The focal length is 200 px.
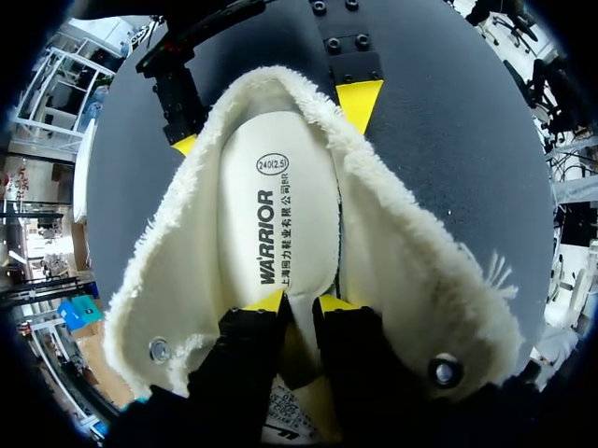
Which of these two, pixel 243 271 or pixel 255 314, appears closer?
pixel 255 314

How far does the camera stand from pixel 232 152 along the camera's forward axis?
0.307 ft

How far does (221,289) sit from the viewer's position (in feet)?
0.333

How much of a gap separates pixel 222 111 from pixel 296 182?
0.052 m

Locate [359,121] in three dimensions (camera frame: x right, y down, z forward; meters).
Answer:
(0.025, -0.041, 0.074)

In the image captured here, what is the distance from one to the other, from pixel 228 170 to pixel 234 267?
0.171 feet

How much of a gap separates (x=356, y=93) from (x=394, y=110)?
0.192 feet

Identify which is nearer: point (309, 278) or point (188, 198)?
point (188, 198)

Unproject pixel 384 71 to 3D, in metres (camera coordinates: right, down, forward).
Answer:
(0.060, -0.107, 0.103)

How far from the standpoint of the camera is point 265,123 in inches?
3.63

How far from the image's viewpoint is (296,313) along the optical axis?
0.328 ft

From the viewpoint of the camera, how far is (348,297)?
91 mm

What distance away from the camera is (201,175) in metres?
0.075

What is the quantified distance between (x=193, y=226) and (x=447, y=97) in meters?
0.177

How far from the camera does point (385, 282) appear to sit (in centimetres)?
6.3

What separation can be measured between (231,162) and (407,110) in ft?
0.374

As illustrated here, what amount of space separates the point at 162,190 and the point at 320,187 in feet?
0.465

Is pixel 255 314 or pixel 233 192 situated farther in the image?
pixel 233 192

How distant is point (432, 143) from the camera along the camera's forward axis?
9.8 centimetres

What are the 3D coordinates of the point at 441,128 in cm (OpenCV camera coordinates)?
(9.3, -6.1, 9.6)

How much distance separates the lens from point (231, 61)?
0.129m
